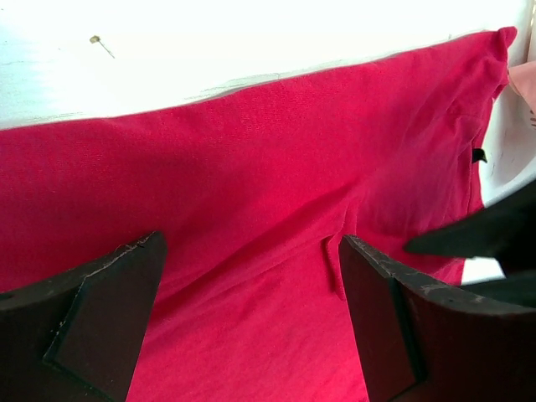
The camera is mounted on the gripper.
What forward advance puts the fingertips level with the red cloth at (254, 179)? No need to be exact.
I'd say 0.04 meters.
